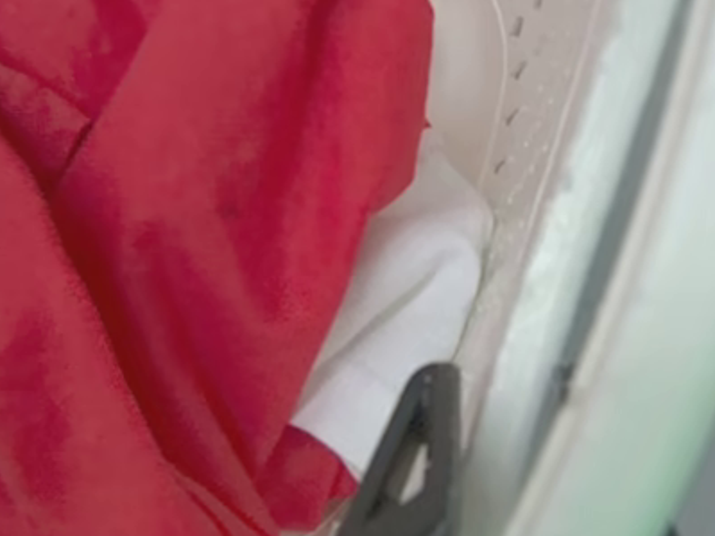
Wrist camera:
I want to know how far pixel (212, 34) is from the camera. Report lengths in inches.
It's about 9.1in away.
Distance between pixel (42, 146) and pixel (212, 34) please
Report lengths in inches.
Somewhere around 2.0in.
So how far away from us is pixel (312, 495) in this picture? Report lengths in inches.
Roughly 8.2in from the viewpoint.
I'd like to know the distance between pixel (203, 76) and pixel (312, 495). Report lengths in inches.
4.2in or so.
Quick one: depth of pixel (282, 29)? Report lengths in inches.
I'd say 9.2in.
